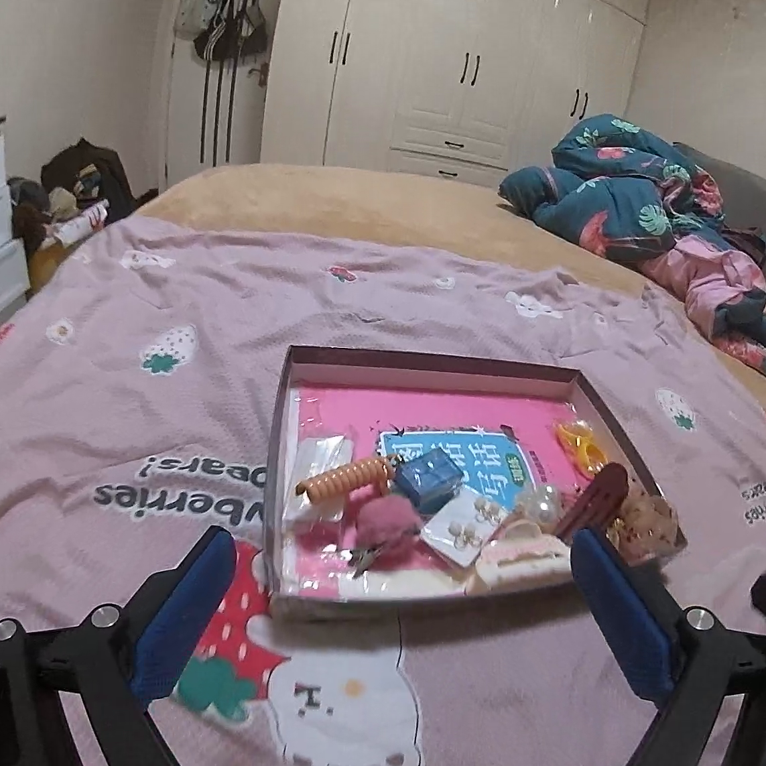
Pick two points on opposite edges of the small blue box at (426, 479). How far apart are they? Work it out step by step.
Physical size ≈ 4.2 cm
Edges: (409, 459), (448, 503)
Size in pixels = √((448 − 409)² + (503 − 459)²) = 59 px
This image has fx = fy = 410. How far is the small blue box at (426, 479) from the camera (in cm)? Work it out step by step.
Distance from the camera = focal length × physical size / size in pixels = 410 × 4.2 / 59 = 29.2 cm
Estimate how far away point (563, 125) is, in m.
2.114
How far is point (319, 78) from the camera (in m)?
1.783
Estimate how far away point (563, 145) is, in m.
1.154
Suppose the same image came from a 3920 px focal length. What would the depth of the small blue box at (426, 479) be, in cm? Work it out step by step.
Distance from the camera = focal length × physical size / size in pixels = 3920 × 4.2 / 59 = 279.1 cm
